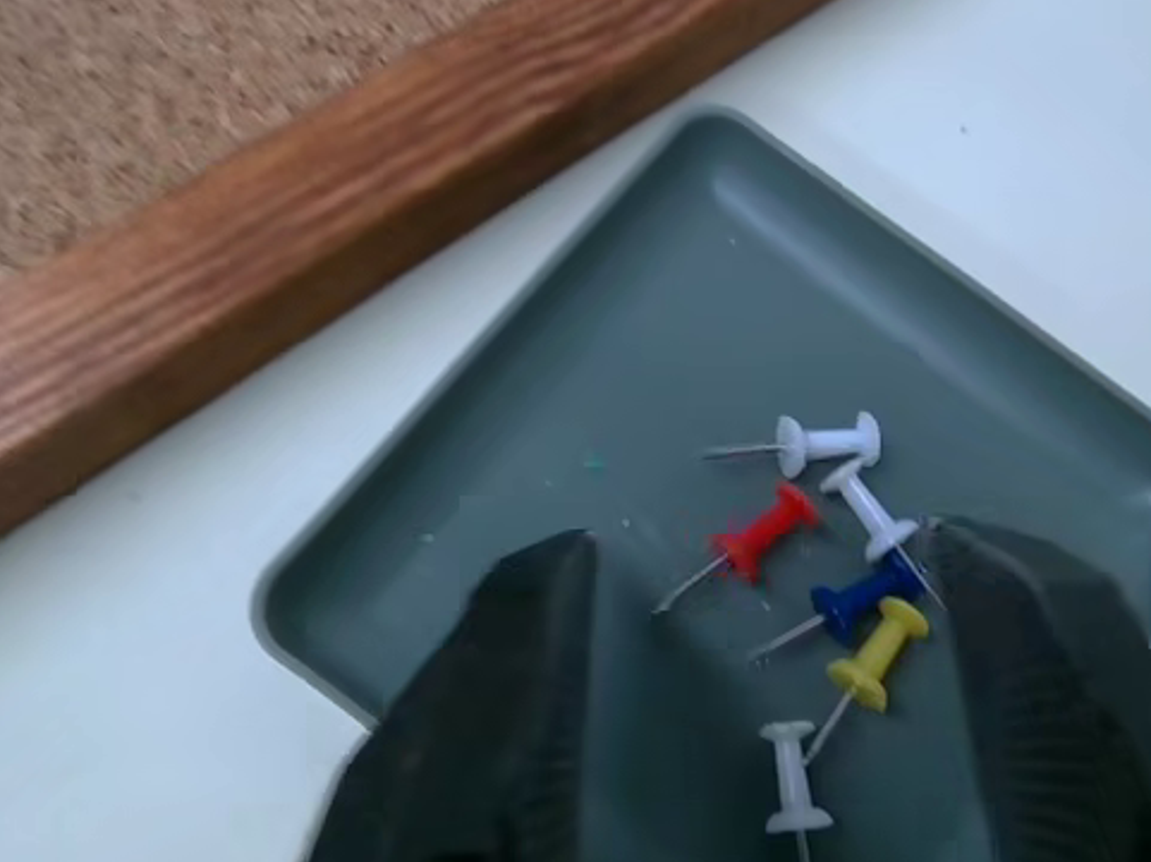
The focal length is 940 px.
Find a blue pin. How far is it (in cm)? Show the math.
Pixel: (857, 599)
Edges: (750, 657), (915, 575)
Apparent span = √((915 - 750)² + (657 - 575)²) = 184 px
Physical span ≈ 2.4 cm
Distance = focal length × physical span / apparent span = 940 × 2.4 / 184 = 12.3 cm
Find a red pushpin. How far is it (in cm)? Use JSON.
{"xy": [793, 511], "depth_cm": 12.3}
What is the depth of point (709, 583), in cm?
12.0
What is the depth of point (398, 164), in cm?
11.8
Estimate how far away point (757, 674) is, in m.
0.117
